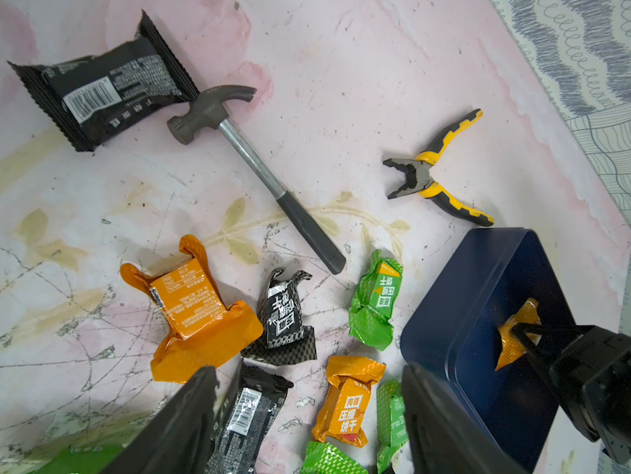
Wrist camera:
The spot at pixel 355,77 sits 10.1 inches from the camera.
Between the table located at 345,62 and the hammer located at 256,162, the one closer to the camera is the hammer.
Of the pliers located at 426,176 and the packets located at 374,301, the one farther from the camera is the pliers.
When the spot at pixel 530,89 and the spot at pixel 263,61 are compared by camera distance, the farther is the spot at pixel 530,89.
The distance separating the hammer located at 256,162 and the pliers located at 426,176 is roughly 7.0 inches.
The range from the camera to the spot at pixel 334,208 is 9.6 inches.
